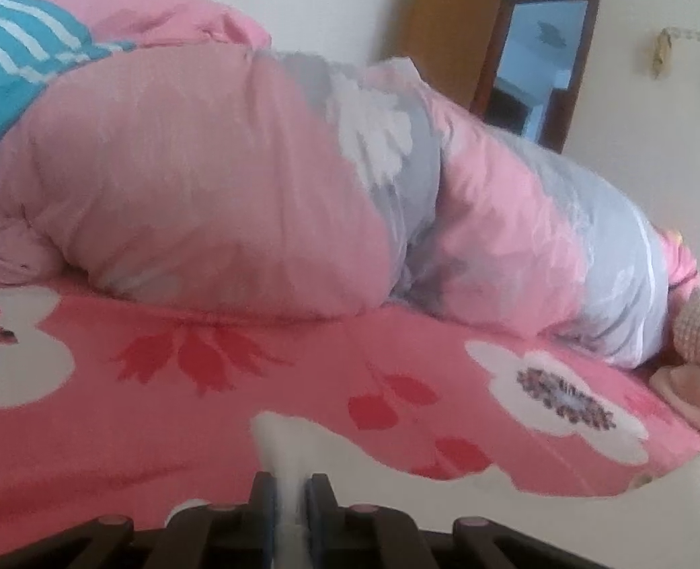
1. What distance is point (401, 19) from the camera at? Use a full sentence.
The depth of point (401, 19) is 2419 millimetres.
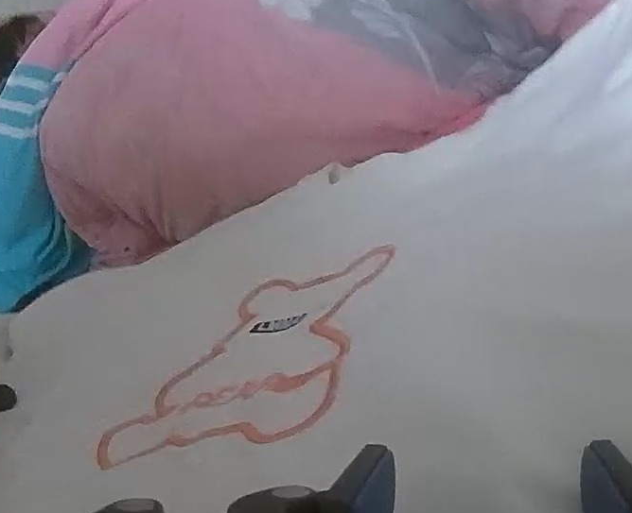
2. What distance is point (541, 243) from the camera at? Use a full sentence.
The depth of point (541, 243) is 238 millimetres.
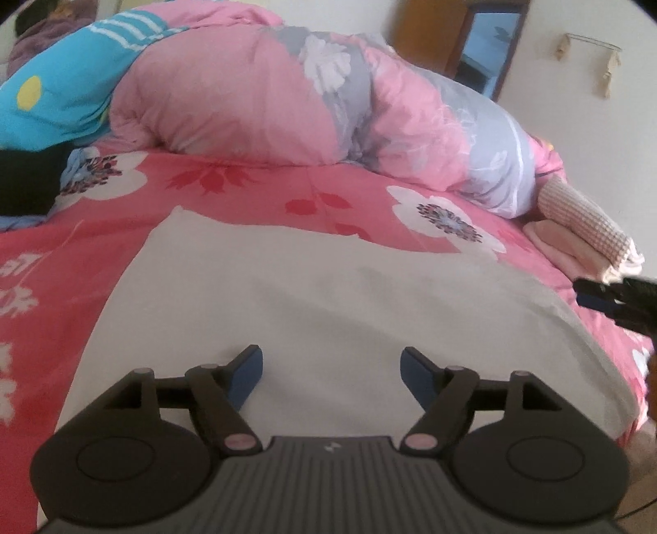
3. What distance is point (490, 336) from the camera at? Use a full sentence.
The depth of point (490, 336) is 240 millimetres.
